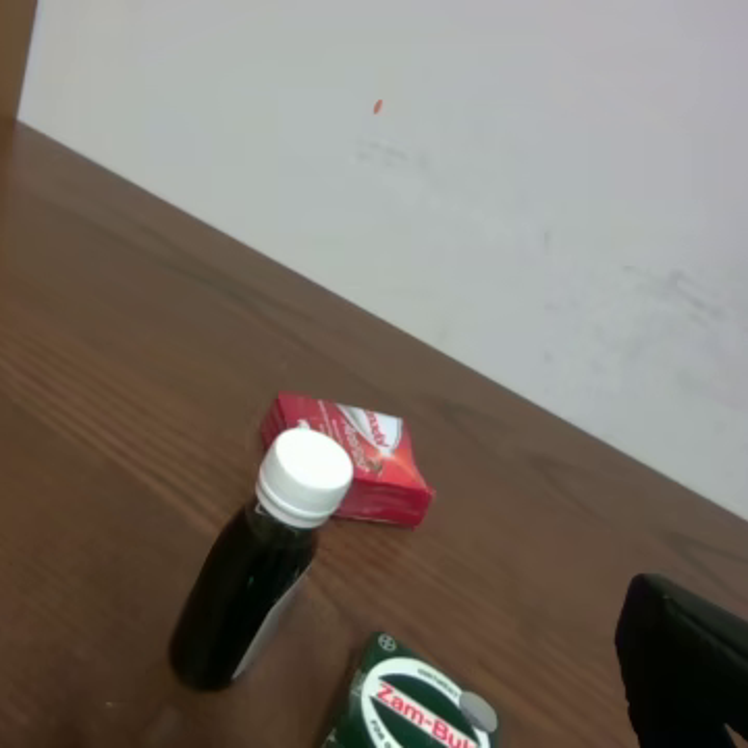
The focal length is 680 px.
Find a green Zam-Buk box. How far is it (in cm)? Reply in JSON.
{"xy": [410, 709], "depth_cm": 26.3}
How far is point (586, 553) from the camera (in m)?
0.45
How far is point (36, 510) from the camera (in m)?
0.31
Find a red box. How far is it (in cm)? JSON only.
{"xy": [391, 495], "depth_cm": 37.6}
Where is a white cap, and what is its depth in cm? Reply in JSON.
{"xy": [304, 481], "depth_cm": 21.7}
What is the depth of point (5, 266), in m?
0.47
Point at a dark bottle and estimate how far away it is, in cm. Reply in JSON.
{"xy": [262, 553], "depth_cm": 22.9}
